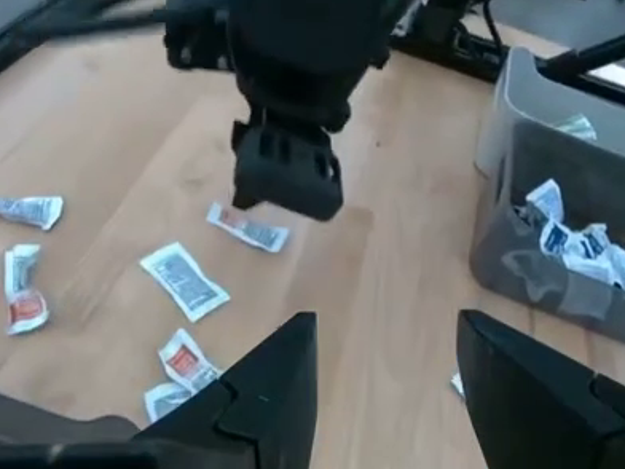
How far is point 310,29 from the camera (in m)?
0.21

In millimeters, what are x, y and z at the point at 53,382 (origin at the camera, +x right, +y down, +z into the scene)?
(-147, 84, 297)

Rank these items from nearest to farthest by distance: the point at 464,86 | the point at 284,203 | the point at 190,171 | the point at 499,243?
the point at 284,203 < the point at 499,243 < the point at 190,171 < the point at 464,86

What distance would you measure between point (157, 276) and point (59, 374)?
8.5cm

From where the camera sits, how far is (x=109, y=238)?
0.37 metres

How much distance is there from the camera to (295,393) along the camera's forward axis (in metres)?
0.08

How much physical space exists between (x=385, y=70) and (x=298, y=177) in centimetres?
38.9

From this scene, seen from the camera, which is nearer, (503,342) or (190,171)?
(503,342)

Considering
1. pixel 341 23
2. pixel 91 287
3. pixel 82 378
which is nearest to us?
pixel 341 23

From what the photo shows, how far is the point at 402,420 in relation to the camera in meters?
0.32

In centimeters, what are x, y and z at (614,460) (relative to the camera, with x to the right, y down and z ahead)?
(3.3, 2.4, 5.4)

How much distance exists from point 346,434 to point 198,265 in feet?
0.50

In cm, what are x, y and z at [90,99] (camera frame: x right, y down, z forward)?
(-19.4, -11.8, 45.9)

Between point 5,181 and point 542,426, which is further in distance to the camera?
point 5,181

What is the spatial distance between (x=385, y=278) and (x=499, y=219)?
95 millimetres

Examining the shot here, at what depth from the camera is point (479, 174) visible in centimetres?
50.4

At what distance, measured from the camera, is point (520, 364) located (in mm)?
76

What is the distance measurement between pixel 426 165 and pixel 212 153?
201 millimetres

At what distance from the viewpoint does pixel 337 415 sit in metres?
0.32

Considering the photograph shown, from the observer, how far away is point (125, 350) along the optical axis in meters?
0.32

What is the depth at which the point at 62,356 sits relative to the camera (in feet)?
1.01

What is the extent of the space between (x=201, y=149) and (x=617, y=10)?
144.38 inches
